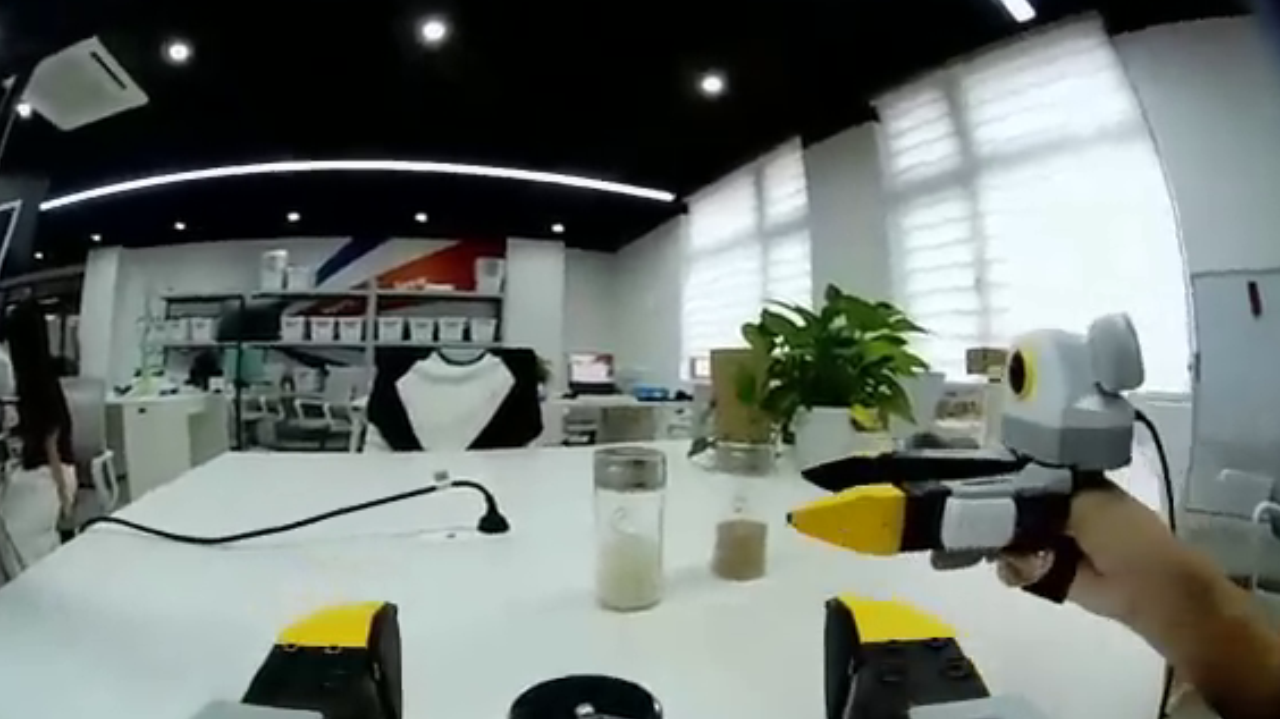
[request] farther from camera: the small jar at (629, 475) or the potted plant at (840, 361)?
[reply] the potted plant
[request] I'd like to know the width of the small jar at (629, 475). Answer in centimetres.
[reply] 5 centimetres
